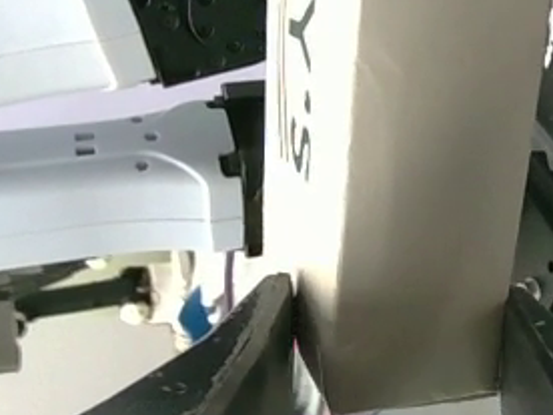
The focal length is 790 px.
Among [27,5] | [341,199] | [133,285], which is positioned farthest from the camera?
[133,285]

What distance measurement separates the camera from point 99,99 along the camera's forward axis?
728 mm

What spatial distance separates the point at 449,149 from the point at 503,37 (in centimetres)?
1.8

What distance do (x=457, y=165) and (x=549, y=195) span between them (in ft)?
0.92

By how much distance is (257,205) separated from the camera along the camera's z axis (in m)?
0.37

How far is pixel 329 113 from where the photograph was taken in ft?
0.40

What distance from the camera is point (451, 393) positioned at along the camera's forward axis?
0.13m

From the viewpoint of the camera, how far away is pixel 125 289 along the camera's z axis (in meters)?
1.49

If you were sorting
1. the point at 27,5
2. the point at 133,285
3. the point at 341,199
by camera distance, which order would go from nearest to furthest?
the point at 341,199
the point at 27,5
the point at 133,285

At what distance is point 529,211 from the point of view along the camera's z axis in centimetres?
38.8

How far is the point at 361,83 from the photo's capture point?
113 millimetres

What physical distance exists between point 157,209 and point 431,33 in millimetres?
272

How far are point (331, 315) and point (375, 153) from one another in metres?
0.03

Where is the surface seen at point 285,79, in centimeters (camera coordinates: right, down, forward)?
(0.2, -2.5, 15.5)

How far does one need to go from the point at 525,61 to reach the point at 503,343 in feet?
0.15

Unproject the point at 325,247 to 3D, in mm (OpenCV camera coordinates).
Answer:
(8, 6, 127)

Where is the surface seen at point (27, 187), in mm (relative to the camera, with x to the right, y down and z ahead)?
(-105, -9, 359)

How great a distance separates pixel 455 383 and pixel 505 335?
0.01m

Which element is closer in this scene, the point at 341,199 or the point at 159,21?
the point at 341,199

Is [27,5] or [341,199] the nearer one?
[341,199]

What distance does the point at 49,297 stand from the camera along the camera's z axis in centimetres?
138.1

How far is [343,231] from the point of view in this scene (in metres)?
0.12
